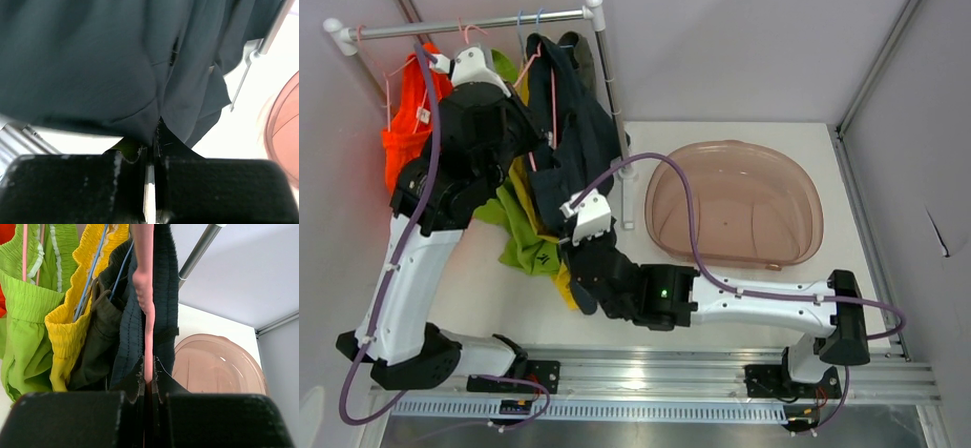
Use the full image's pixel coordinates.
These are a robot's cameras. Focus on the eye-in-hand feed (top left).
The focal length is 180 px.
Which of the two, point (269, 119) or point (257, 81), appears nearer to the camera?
point (269, 119)

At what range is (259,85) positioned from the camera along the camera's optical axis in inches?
20.71

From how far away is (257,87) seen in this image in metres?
0.524

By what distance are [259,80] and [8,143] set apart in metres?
0.769

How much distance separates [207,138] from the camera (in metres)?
0.478

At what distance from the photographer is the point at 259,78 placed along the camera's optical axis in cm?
53.4

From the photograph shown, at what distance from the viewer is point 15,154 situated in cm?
48.4

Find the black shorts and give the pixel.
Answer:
(93,60)

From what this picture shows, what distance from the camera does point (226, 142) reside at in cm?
46.5

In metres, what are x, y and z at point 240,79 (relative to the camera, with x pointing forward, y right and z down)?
(0.539, 0.278, -0.101)

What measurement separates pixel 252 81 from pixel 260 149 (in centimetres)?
20.9

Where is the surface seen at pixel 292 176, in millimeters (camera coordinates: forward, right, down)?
(386, 319, 146)

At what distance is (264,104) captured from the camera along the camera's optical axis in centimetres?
50.6

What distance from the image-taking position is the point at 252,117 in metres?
0.490

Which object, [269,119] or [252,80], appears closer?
[269,119]

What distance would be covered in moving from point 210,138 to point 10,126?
1.898ft

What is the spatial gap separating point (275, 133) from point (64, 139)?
0.578m
